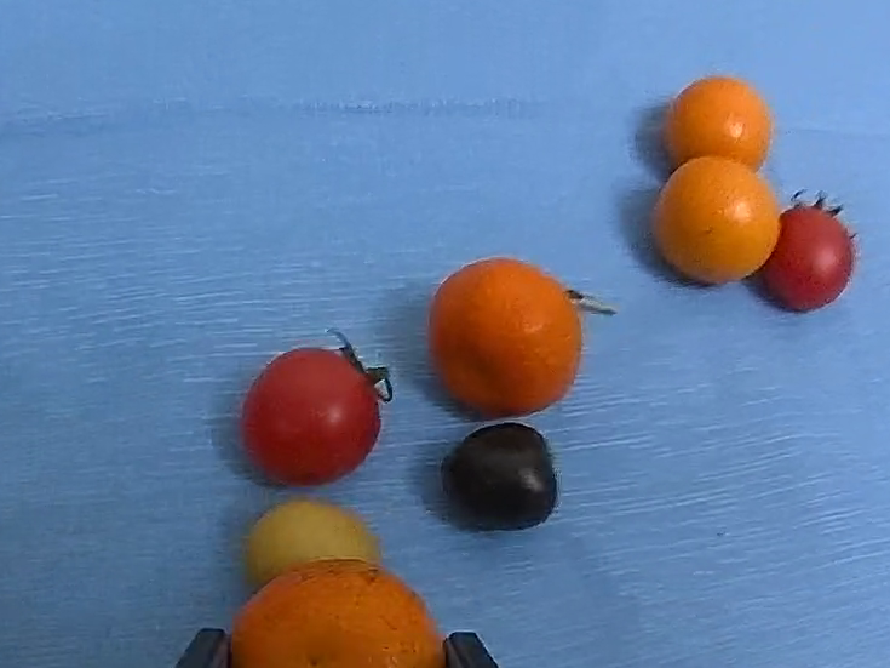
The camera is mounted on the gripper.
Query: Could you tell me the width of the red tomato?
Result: 3.0cm
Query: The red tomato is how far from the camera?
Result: 19.3cm
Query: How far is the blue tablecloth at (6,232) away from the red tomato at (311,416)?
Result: 10.8cm
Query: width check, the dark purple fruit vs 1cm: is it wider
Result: Yes
